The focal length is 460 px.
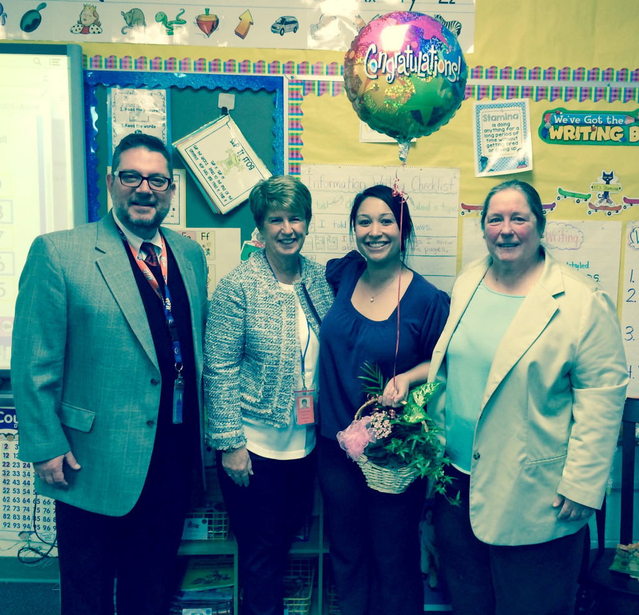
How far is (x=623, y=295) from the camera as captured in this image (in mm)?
2115

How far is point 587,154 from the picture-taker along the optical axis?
6.73ft

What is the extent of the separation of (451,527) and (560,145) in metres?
1.67

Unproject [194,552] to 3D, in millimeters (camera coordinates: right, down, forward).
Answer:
(-495, 971, 1824)

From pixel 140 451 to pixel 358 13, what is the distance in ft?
6.30

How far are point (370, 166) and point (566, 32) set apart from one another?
1.03 metres

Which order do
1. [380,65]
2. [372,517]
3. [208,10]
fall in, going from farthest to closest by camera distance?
1. [208,10]
2. [372,517]
3. [380,65]

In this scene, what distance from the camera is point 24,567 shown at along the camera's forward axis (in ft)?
6.94

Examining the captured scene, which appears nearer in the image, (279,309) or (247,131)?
(279,309)

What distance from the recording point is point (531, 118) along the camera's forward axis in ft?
6.66

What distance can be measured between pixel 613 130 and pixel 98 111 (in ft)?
7.38

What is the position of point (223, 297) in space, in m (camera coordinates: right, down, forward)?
(-0.33, -0.03, 1.56)

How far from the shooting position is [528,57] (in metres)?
2.01

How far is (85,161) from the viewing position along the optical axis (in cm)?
198

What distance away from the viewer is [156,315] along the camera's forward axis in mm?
1439

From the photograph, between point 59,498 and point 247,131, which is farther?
point 247,131

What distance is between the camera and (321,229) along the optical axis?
2.07 metres

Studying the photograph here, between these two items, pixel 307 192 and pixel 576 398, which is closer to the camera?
pixel 576 398

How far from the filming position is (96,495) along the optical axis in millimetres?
1401

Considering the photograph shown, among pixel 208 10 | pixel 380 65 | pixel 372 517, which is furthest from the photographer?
pixel 208 10

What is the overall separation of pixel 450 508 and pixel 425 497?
0.15 meters

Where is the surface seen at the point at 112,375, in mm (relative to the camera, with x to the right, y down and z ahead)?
(-618, 202, 1378)

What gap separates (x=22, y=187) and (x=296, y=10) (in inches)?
53.9
